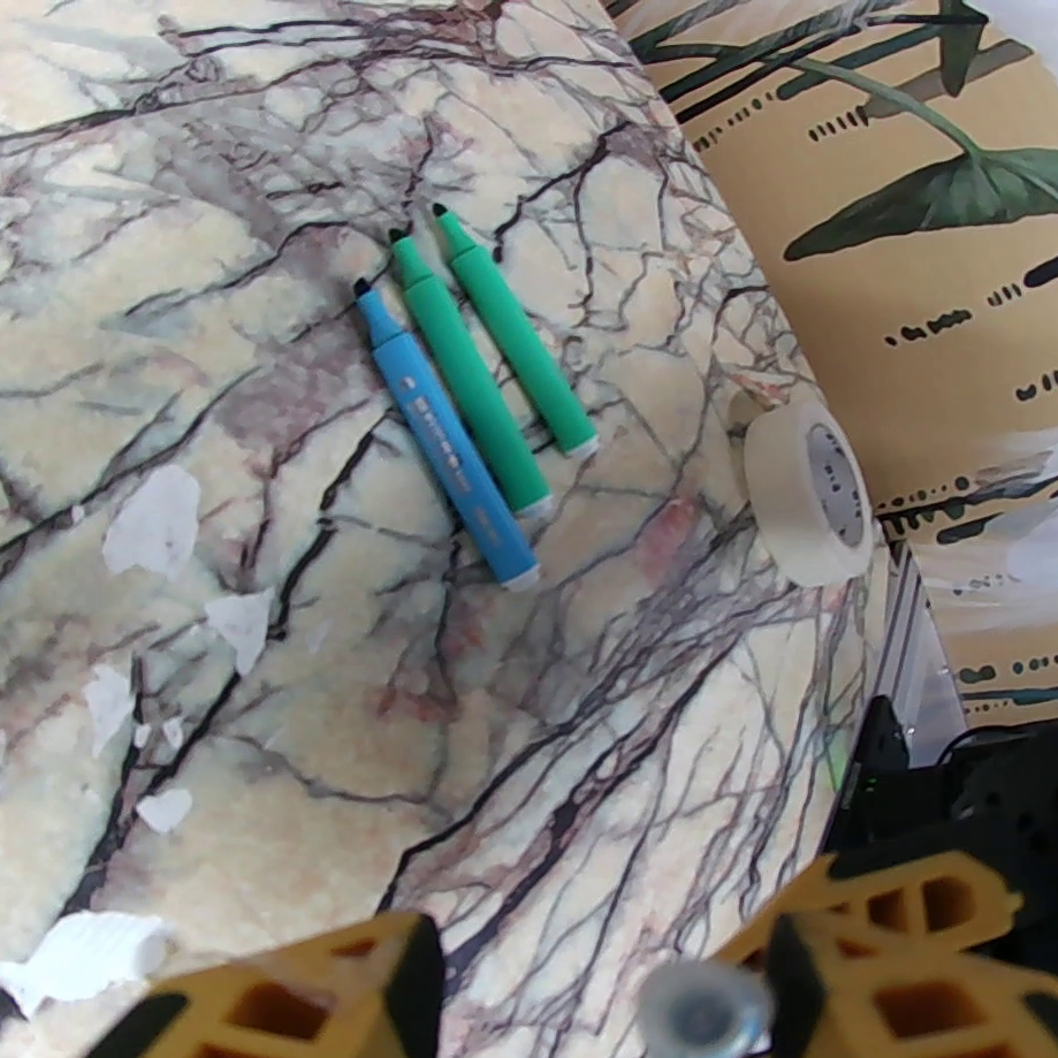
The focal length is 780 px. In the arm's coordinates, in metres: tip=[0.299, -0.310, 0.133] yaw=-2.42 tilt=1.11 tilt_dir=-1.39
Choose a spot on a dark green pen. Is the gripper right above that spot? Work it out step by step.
Dark green pen: at (473, 267)
Going straight down, the gripper lands at: (220, 873)
Gap right in the picture ≈ 0.056 m
Gap up in the picture ≈ 0.227 m
Picture right, in the arm's axes = (cos(yaw), sin(yaw)) = (cos(-2.42), sin(-2.42)) = (-0.751, -0.661)
Picture up, in the arm's axes = (-sin(yaw), cos(yaw)) = (0.661, -0.751)
Move = gap right * picture right + gap up * picture up = 0.056 * (-0.751, -0.661) + 0.227 * (0.661, -0.751) = (0.108, -0.207) m
Goal = tip + move = (0.299, -0.310) + (0.108, -0.207) = (0.407, -0.517) m
Length of the move = sqrt(0.108^2 + (-0.207)^2) = 0.233 m
Lined up (within 0.02 m)? 0.233 >= 0.02, so no
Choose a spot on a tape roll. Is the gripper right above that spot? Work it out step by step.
Tape roll: at (806, 485)
Going straight down, the gripper lands at: (220, 873)
Gap right in the picture ≈ 0.288 m
Gap up in the picture ≈ 0.215 m
Picture right, in the arm's axes = (cos(yaw), sin(yaw)) = (cos(-2.42), sin(-2.42)) = (-0.751, -0.661)
Picture up, in the arm's axes = (-sin(yaw), cos(yaw)) = (0.661, -0.751)
Move = gap right * picture right + gap up * picture up = 0.288 * (-0.751, -0.661) + 0.215 * (0.661, -0.751) = (-0.074, -0.352) m
Goal = tip + move = (0.299, -0.310) + (-0.074, -0.352) = (0.225, -0.662) m
Length of the move = sqrt((-0.074)^2 + (-0.352)^2) = 0.360 m
Lined up (within 0.02 m)? 0.360 >= 0.02, so no
